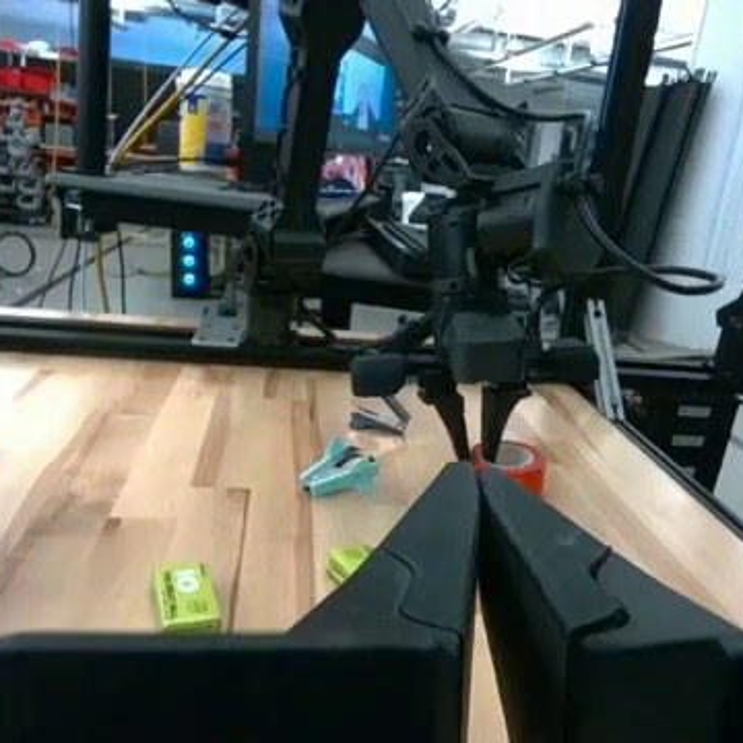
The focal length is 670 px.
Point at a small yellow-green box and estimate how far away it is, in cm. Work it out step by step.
Position in the image: (182, 580)
Edges: (155, 598), (215, 598)
Size in pixels = 215 - 155 = 60 px
Physical size ≈ 3.3 cm
Distance = focal length * physical size / size in pixels = 670 * 3.3 / 60 = 36.9 cm
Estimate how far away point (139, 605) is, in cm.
36.5
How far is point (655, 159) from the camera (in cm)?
329.0
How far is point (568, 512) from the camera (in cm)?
50.6
